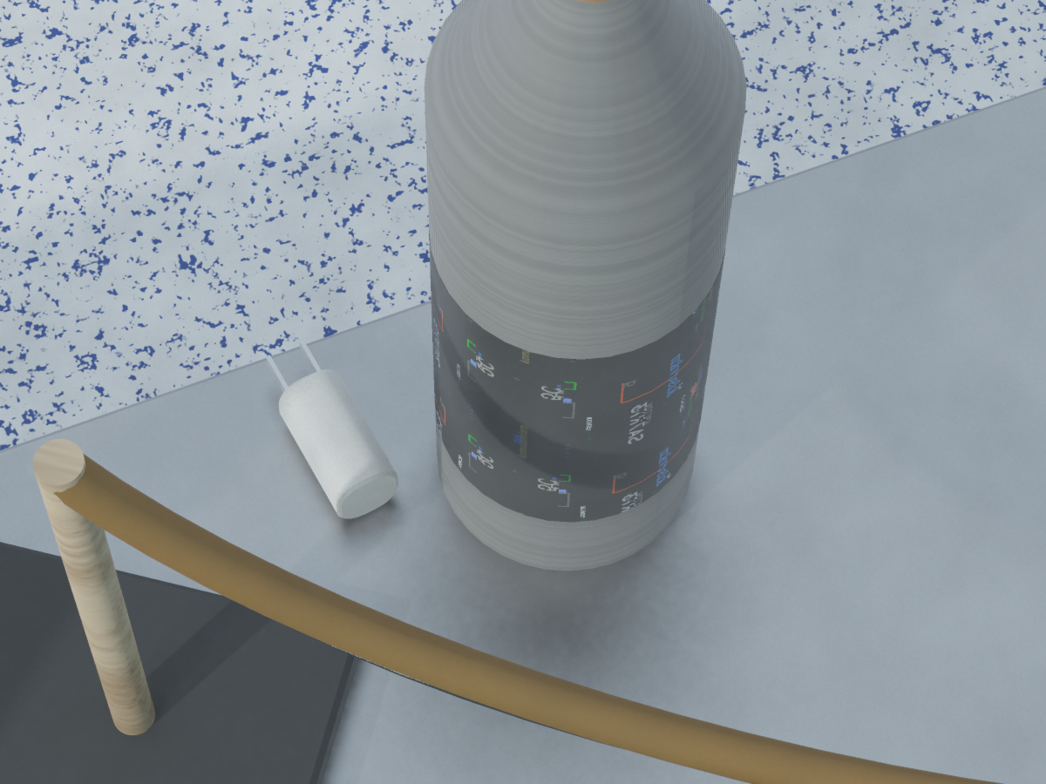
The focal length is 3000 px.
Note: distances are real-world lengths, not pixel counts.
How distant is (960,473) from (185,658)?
27.0 centimetres

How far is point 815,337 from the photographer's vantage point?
1.05 meters

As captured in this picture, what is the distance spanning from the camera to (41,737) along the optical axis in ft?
3.16

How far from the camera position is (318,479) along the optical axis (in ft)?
3.31

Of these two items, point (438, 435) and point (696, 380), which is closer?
point (696, 380)

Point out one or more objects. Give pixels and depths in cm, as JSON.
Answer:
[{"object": "charger", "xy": [336, 440], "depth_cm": 100.0}]

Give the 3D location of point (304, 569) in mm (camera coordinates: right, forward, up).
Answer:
(-73, 1007, -59)

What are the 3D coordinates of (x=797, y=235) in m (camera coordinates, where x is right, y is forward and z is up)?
(0.097, 1.066, 0.056)

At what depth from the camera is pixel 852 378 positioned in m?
1.04

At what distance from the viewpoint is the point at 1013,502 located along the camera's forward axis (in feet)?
3.35

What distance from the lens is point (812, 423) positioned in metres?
1.03

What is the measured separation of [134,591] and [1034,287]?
33.2cm

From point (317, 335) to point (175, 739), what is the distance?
2.670 feet

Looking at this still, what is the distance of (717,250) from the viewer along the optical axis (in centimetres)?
86.2

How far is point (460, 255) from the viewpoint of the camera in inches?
33.36

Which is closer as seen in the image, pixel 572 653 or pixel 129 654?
pixel 129 654

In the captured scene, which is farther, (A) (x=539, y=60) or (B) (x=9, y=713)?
(B) (x=9, y=713)

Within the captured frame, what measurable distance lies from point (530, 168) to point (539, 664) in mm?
249
